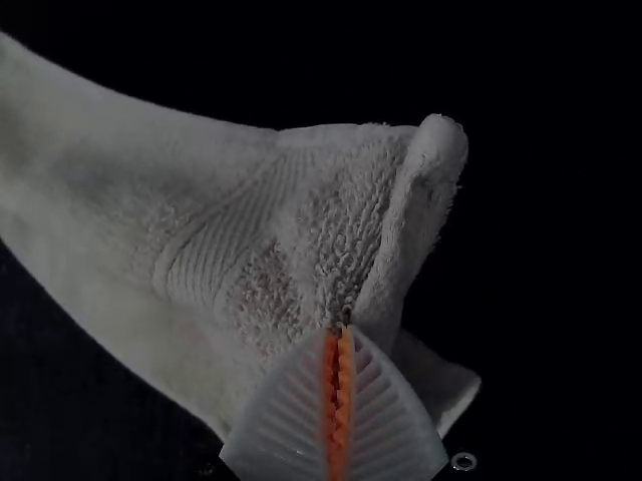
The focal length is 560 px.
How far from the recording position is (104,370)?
10.78 inches

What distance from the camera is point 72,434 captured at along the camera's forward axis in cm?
27.6

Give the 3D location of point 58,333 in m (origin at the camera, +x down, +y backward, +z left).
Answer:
(0.050, -0.295, 0.163)

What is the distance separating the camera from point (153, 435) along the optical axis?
0.251 metres

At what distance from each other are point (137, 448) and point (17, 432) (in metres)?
0.119

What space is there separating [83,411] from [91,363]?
30 mm

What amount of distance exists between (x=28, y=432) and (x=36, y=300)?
0.292 feet

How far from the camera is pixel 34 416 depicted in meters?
0.292

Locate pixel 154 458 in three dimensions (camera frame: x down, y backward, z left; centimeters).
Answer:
(10.4, -24.8, 8.7)

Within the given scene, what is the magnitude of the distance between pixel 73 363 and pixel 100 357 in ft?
0.084

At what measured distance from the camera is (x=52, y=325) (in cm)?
29.8

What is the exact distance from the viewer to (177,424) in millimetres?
247

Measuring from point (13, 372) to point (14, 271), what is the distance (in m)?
0.070

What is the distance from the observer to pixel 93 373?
277 millimetres

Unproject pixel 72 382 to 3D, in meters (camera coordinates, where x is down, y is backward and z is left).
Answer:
(0.077, -0.283, 0.149)

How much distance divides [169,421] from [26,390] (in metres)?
0.128

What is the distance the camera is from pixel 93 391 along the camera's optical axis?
274 mm

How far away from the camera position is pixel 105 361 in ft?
0.900
